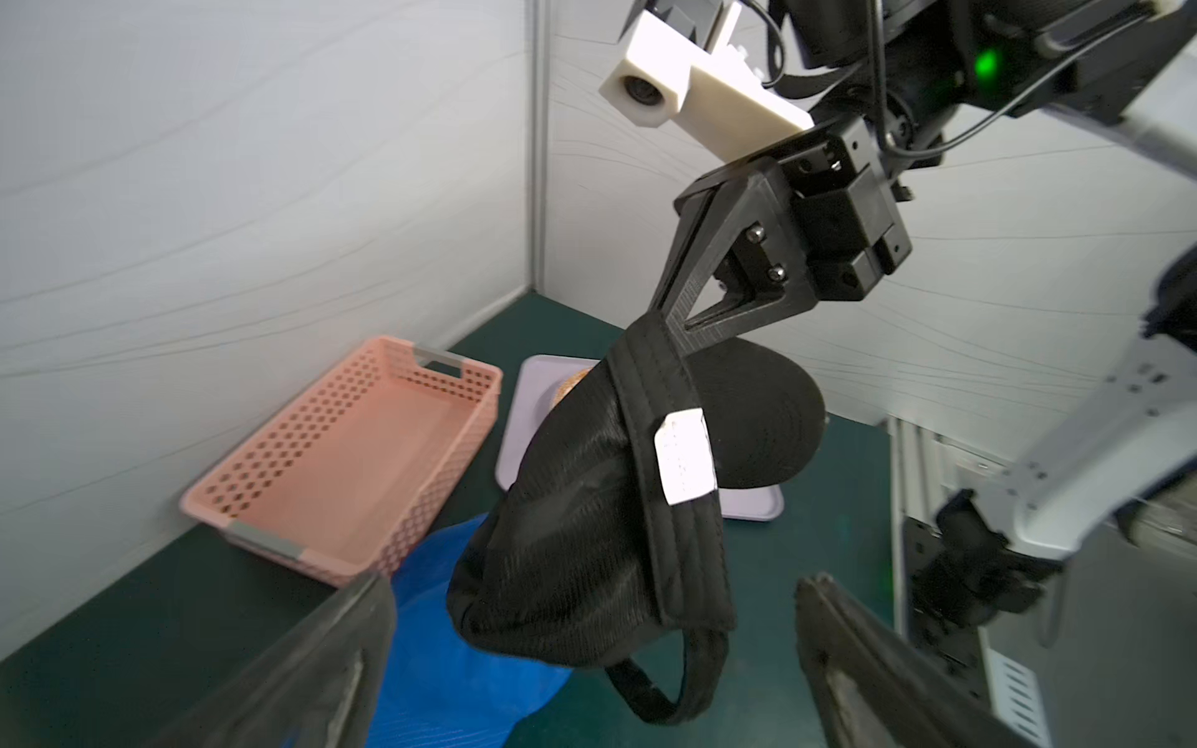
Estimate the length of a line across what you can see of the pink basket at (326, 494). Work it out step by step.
Actual size ≈ 30.0 cm
Edges: (275, 560), (413, 345)
Size in the image = √((413 - 275)² + (560 - 345)²) = 255 px
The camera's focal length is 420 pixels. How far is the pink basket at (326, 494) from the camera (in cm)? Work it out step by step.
Depth = focal length · actual size / size in the image = 420 · 30.0 / 255 = 49.4 cm
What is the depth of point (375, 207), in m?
0.56
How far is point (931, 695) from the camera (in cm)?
6.2
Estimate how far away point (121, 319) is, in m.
0.37
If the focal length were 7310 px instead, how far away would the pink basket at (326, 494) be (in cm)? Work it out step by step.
Depth = focal length · actual size / size in the image = 7310 · 30.0 / 255 = 860.0 cm
